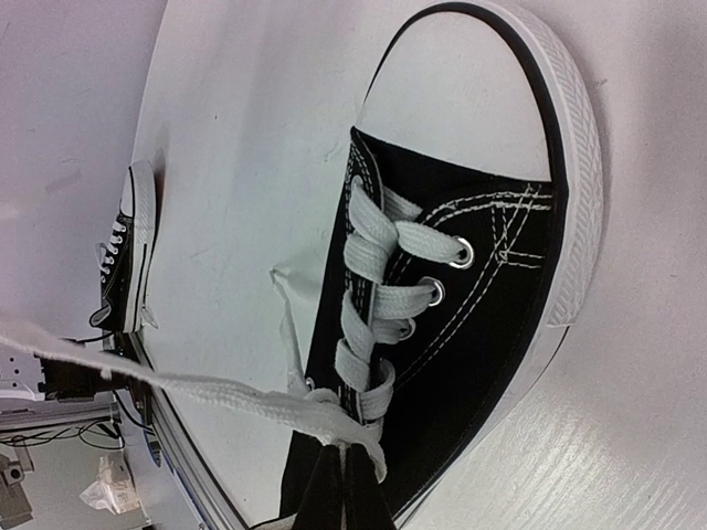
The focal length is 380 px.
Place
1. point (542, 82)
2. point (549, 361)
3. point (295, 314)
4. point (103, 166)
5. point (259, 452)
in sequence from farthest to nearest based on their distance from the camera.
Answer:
1. point (103, 166)
2. point (259, 452)
3. point (295, 314)
4. point (549, 361)
5. point (542, 82)

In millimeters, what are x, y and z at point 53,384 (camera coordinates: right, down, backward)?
(-382, 156, -381)

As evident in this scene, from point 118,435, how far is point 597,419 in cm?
91.6

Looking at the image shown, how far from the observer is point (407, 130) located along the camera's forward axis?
4.03 inches

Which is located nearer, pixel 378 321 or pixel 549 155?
pixel 549 155

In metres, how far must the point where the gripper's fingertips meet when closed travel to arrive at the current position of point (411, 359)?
0.038

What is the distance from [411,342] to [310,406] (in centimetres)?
3.7

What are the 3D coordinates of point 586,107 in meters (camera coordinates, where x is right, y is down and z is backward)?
(0.064, -0.042, -0.081)

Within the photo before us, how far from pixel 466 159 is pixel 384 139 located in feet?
0.090

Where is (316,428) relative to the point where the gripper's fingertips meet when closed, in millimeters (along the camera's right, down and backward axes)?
(-11, -4, -8)

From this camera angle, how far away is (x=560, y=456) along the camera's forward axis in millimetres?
106

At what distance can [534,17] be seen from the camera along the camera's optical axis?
8.3cm

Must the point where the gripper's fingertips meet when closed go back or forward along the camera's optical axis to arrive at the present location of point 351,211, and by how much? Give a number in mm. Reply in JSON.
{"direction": "forward", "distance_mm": 21}

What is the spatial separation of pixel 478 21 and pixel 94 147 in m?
0.615

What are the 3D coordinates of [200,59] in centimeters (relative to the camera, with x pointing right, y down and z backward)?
(-14.6, -20.8, -32.6)

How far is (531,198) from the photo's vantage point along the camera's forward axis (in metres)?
0.085

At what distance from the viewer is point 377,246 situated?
106 mm

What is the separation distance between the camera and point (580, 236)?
0.085 m

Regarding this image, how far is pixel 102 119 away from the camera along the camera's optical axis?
489mm

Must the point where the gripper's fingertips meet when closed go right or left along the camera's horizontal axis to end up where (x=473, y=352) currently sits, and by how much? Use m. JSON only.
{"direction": "right", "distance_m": 0.034}

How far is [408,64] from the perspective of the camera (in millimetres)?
101

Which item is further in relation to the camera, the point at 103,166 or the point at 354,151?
the point at 103,166

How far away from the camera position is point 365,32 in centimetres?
16.6

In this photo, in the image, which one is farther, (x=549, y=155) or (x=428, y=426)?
(x=428, y=426)

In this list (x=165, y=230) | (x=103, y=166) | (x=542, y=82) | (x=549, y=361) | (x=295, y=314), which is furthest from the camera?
(x=103, y=166)

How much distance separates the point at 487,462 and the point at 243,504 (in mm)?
256

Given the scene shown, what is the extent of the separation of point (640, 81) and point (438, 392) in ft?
0.388
